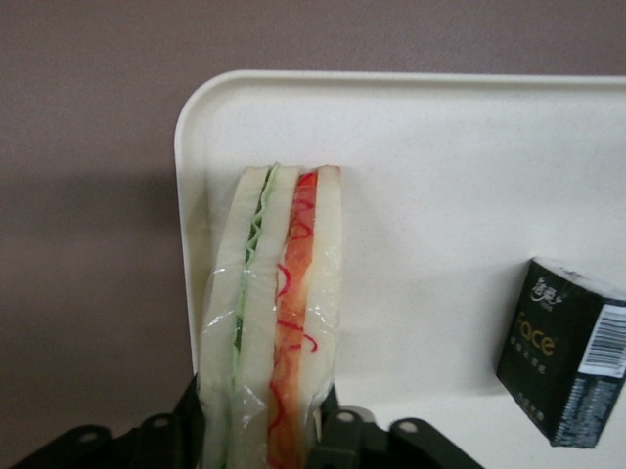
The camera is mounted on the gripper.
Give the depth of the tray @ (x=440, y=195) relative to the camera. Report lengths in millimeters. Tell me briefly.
193mm, roughly.
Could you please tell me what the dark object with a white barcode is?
A small black box
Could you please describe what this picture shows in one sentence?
A black gripper is at a plastic-wrapped sandwich on a white tray, with a small black box lying to the right.
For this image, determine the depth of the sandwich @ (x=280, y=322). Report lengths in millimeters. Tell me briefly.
Estimated at 134mm.
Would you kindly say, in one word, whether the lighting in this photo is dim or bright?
Dim
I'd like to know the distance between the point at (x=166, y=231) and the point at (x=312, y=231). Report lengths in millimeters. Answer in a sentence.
It's about 84mm.
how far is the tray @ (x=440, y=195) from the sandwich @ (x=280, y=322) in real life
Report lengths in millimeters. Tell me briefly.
Roughly 109mm.
